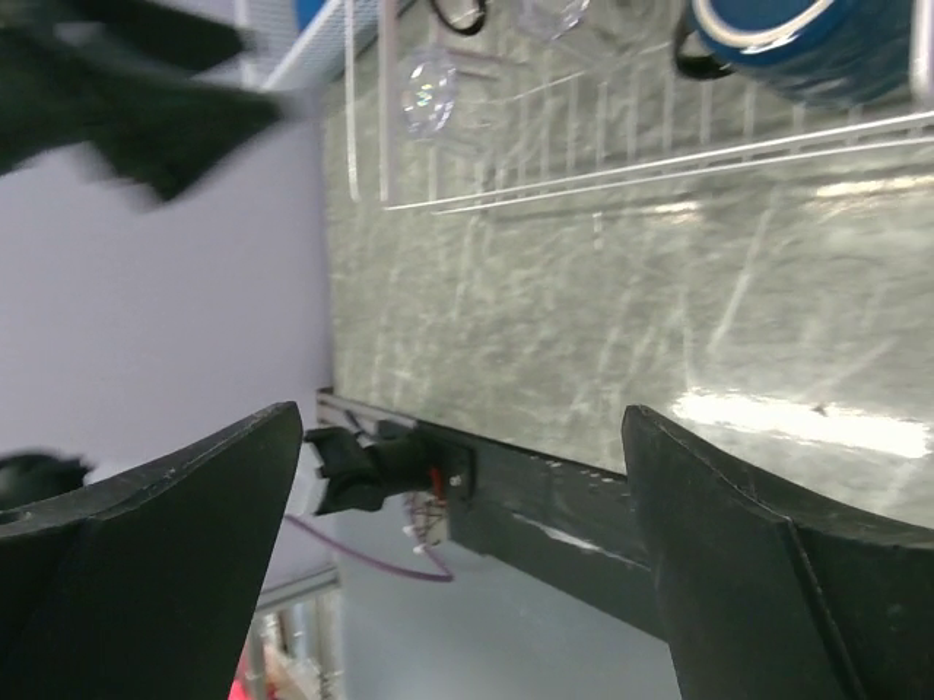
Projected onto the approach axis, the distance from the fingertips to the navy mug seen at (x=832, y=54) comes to 156mm.
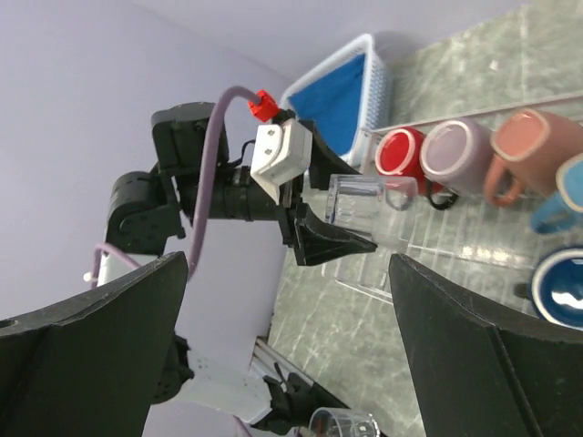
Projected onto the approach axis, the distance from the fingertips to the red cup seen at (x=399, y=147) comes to 325mm.
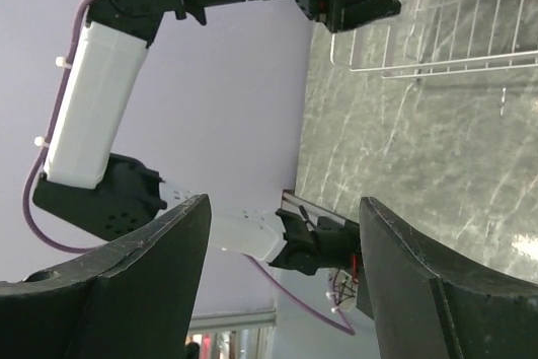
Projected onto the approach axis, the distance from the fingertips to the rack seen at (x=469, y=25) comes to 351mm.
